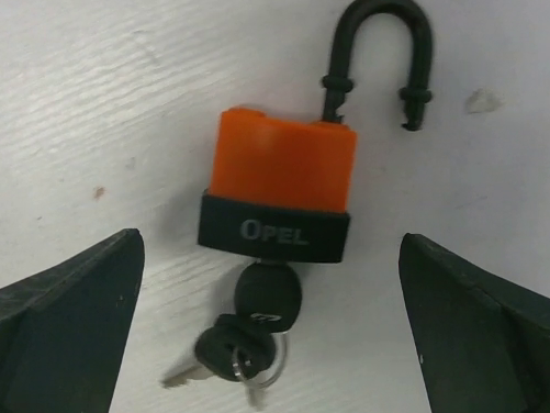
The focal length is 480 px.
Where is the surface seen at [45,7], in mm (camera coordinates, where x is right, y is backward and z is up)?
(-70, -143, 61)

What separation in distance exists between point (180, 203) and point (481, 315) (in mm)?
103

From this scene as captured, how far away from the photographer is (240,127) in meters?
0.139

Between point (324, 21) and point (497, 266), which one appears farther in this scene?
point (497, 266)

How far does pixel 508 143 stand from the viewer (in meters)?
0.157

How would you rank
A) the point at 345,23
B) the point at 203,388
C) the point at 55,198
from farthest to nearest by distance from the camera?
1. the point at 203,388
2. the point at 55,198
3. the point at 345,23

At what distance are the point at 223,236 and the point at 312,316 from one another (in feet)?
0.179

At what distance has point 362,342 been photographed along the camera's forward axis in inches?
7.08

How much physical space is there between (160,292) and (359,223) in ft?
0.245

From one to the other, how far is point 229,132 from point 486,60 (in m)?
0.085

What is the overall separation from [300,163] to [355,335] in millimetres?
76

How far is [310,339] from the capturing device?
0.588ft

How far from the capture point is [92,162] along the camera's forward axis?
0.518 feet

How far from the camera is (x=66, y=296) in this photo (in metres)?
0.096

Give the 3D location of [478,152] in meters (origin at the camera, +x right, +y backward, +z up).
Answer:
(0.068, -0.158, 0.018)

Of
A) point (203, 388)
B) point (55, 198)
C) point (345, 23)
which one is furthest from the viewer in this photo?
point (203, 388)

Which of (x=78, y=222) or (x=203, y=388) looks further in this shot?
(x=203, y=388)

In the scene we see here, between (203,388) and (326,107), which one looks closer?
(326,107)

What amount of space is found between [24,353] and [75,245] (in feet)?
0.297

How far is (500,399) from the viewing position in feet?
0.277

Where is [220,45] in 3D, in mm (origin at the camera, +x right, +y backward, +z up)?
(-17, -147, 50)

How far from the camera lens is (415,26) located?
14.3 cm

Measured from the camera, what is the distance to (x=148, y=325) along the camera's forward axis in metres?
0.177
